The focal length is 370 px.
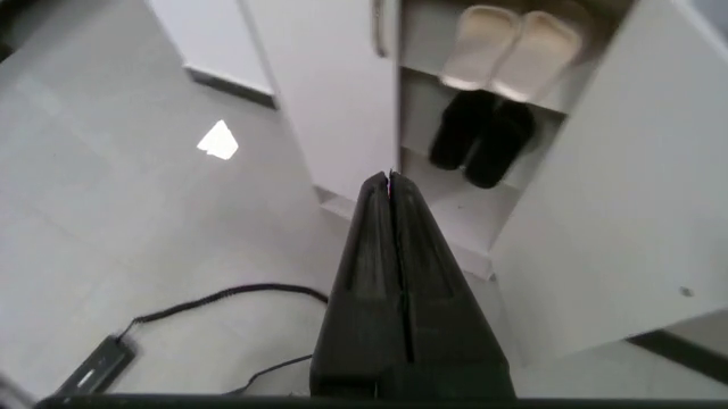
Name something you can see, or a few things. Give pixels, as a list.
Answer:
- black cable (172, 311)

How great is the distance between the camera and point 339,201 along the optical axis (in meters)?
1.039
